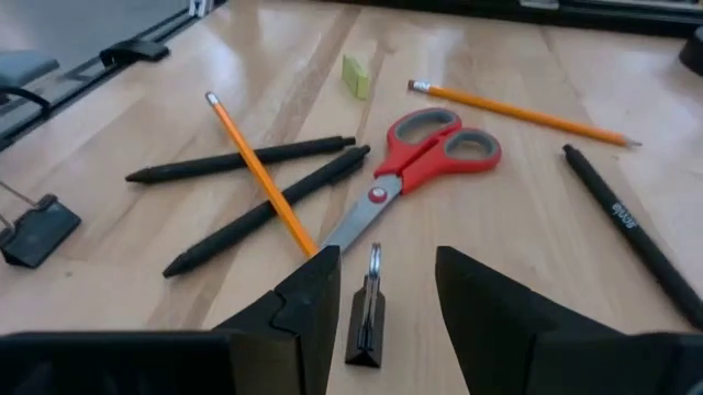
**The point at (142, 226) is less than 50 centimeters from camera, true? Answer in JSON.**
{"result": true}

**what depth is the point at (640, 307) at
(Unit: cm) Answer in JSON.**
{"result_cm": 17.2}

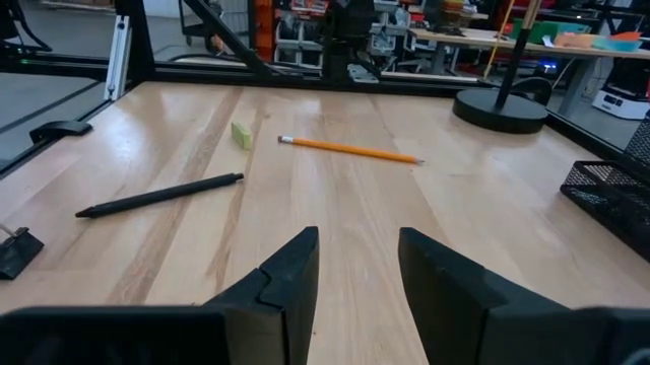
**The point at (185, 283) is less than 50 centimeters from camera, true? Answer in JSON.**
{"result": true}

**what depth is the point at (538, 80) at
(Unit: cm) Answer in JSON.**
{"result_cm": 66.1}

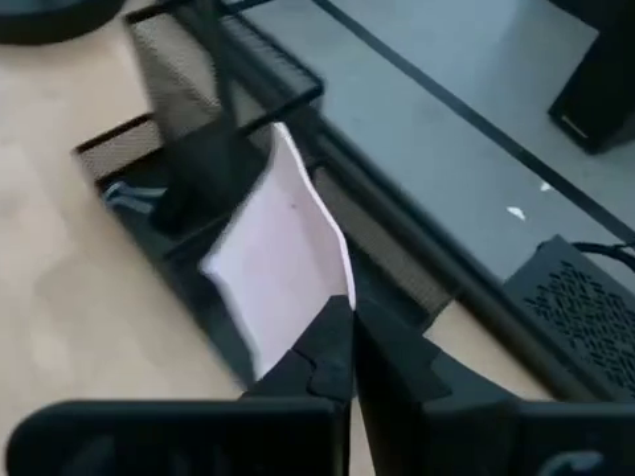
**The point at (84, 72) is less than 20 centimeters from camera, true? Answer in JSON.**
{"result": false}

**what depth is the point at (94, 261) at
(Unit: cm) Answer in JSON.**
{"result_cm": 24.8}

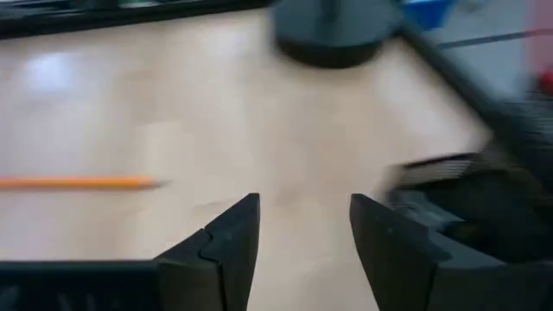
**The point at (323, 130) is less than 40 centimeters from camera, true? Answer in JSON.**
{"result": true}

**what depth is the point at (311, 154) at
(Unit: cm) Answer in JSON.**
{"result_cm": 23.2}

